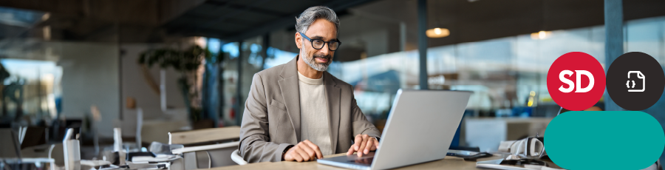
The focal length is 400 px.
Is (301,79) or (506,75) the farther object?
(506,75)

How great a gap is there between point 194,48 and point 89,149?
3.02 meters

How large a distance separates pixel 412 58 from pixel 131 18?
667 cm

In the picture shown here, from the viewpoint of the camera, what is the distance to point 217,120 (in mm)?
8695

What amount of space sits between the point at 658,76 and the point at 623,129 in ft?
6.95

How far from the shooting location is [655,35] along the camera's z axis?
3.29 m

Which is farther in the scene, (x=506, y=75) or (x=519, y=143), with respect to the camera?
(x=506, y=75)

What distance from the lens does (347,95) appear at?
2.17 metres

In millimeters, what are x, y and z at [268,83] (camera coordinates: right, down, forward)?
(-312, -5, 1950)

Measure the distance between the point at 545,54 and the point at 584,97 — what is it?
1889 millimetres

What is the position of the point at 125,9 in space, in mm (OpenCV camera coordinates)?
(-4587, -1666, 8867)

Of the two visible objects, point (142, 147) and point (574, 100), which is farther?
point (142, 147)

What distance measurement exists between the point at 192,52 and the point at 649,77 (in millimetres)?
7014

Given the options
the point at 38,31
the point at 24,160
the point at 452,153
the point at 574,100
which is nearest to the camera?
the point at 452,153

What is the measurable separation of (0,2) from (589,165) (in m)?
9.39

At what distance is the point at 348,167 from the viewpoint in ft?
4.16

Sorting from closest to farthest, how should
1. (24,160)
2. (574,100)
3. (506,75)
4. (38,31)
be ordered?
1. (574,100)
2. (24,160)
3. (506,75)
4. (38,31)

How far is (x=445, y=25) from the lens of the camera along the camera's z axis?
16.9ft

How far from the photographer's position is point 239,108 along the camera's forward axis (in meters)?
8.23

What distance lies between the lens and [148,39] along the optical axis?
912cm

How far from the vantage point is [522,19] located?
458 cm

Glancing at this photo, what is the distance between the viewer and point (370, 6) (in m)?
5.74

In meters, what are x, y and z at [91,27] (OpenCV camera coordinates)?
(-5.16, -1.23, 8.56)
